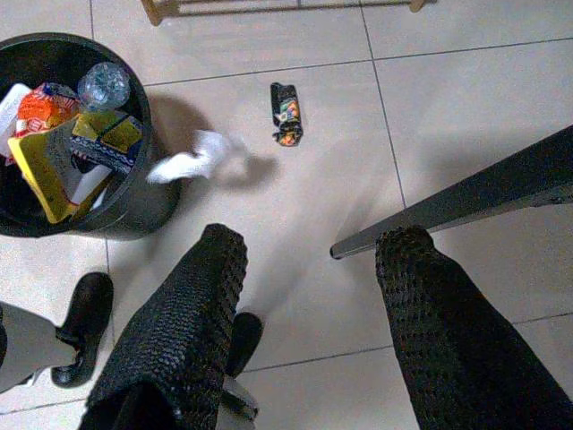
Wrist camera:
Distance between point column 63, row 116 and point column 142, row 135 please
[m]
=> 0.12
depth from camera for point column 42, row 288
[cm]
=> 63
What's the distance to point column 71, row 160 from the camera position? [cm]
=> 47
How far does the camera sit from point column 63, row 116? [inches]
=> 18
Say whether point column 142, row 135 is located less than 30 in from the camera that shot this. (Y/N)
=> Y
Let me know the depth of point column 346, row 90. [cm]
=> 71
